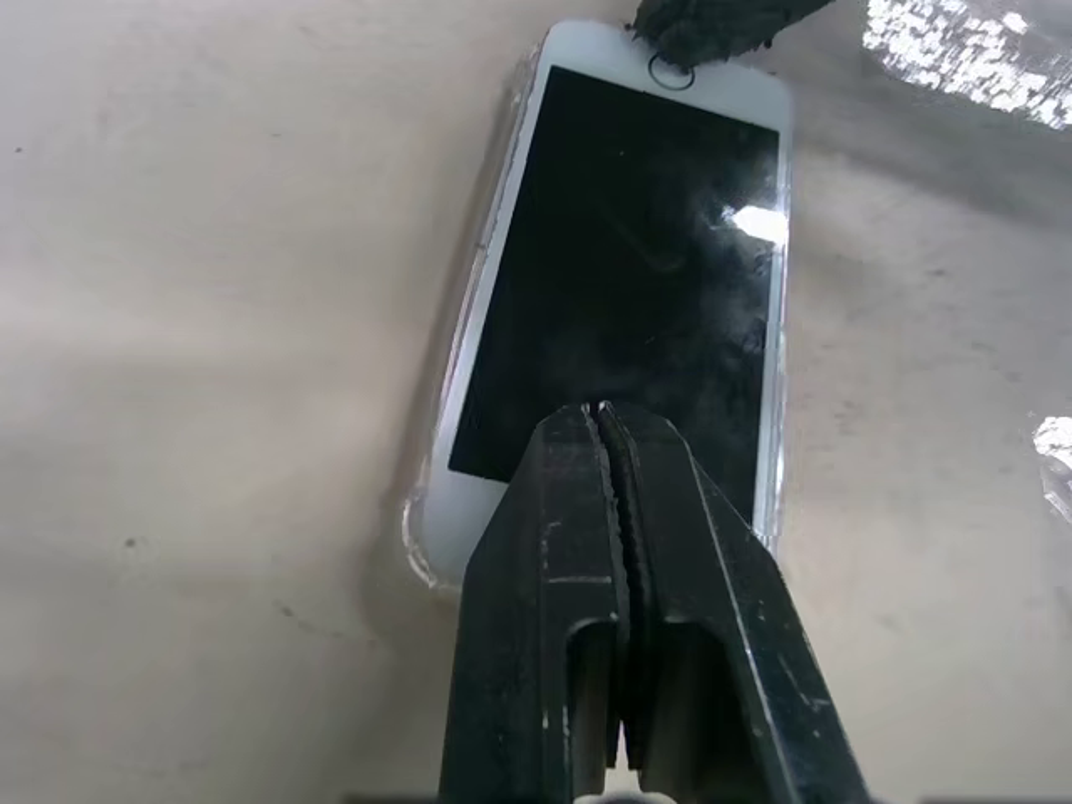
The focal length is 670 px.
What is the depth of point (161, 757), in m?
0.09
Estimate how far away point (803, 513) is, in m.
0.12
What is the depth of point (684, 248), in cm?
12.0
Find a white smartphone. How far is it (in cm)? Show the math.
Pixel: (630, 280)
Endpoints: (469, 288), (781, 371)
Size in the image = √((781 − 469)² + (371 − 288)²) = 323 px
Actual size ≈ 5.7 cm
Distance from the camera = focal length × actual size ÷ size in the image = 670 × 5.7 ÷ 323 = 11.8 cm
